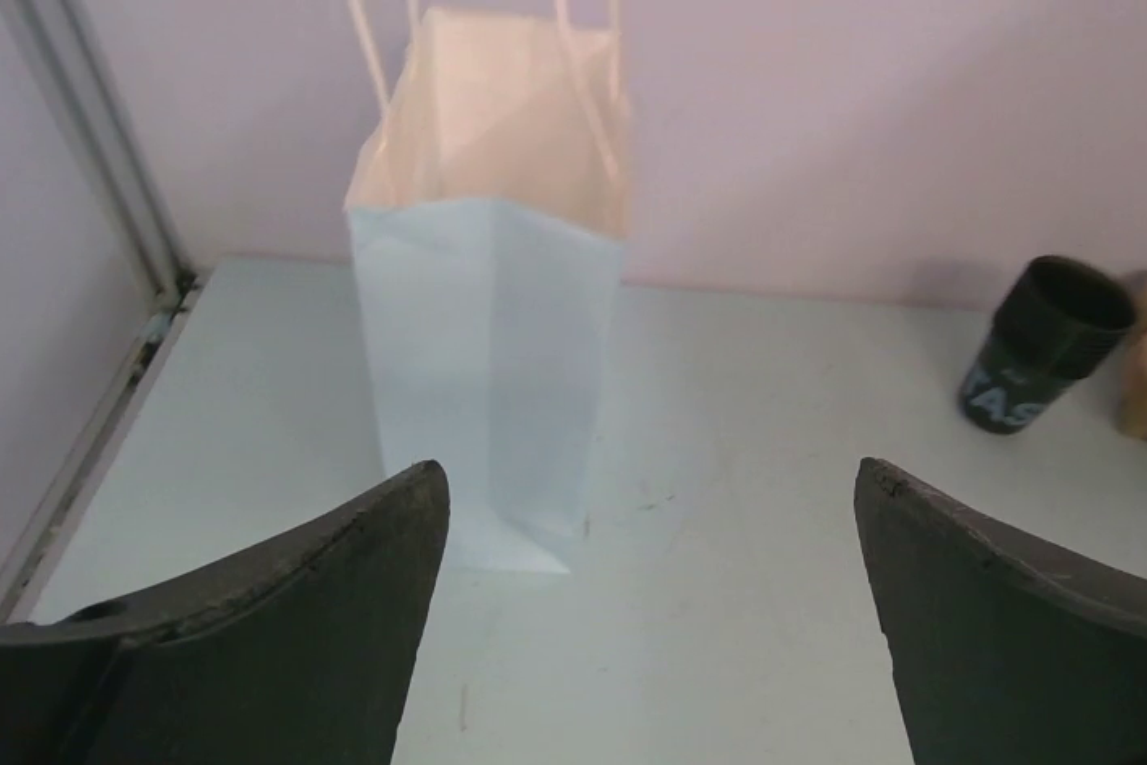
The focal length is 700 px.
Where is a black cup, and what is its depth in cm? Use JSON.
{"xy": [1066, 333], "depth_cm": 52.5}
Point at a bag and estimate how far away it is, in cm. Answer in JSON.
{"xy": [485, 201], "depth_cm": 26.9}
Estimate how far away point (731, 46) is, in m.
0.520
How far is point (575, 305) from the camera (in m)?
0.299
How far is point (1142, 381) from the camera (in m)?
0.600
